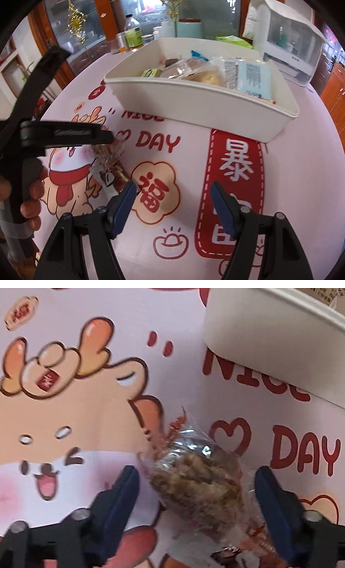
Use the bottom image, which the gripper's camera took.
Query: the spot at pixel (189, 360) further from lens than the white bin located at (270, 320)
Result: yep
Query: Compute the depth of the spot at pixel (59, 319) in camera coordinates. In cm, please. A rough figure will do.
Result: 16 cm
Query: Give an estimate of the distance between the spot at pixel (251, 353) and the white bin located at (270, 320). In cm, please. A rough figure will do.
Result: 4 cm
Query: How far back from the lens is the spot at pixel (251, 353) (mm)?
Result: 133 mm
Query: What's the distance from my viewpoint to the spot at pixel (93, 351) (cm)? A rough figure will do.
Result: 15 cm
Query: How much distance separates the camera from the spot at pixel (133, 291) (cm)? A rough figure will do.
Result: 16 cm
